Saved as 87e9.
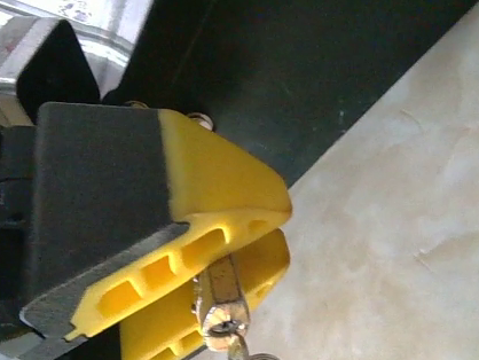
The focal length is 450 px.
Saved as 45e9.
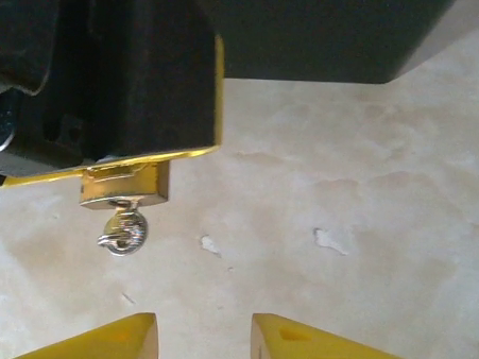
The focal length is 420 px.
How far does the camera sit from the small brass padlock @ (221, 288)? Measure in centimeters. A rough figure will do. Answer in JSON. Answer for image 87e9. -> {"result_cm": 11}
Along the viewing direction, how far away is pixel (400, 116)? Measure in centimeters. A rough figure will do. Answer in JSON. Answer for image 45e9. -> {"result_cm": 21}
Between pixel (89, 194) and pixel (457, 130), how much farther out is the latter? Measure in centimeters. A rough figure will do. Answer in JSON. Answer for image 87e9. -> {"result_cm": 3}
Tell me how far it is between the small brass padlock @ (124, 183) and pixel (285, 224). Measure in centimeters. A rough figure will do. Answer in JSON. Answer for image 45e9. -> {"result_cm": 9}
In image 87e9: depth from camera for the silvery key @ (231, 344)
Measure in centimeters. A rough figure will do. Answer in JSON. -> {"result_cm": 12}
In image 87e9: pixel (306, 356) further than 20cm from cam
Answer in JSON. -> {"result": false}
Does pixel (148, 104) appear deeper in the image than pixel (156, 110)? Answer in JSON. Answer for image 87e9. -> {"result": true}
